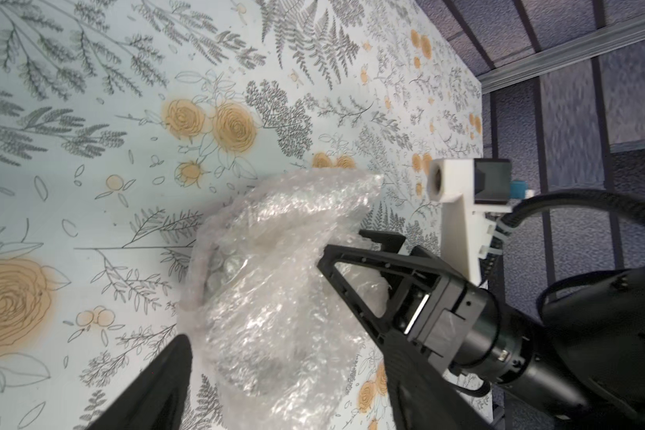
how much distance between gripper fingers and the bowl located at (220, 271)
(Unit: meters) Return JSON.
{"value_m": 0.056}

